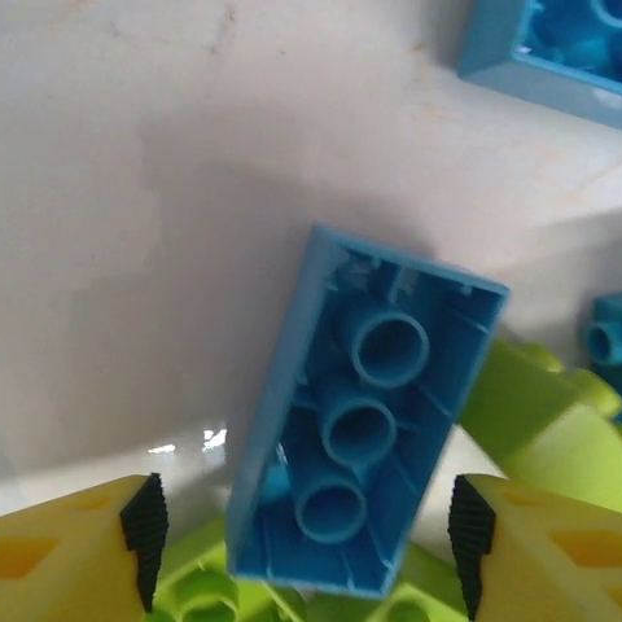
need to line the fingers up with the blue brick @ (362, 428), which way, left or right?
With the gripper as reference, the blue brick @ (362, 428) sits to the right.

